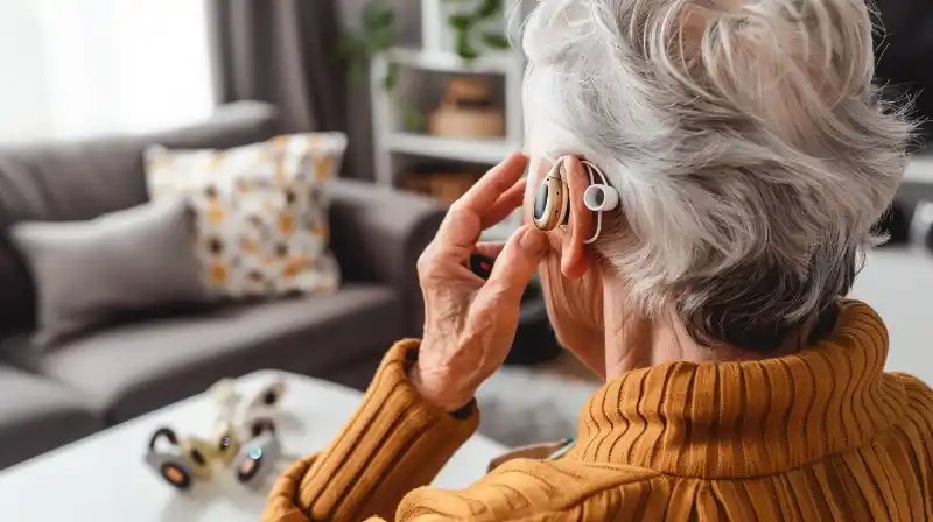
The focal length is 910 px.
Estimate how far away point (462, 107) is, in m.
3.40
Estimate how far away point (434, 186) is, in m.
3.56
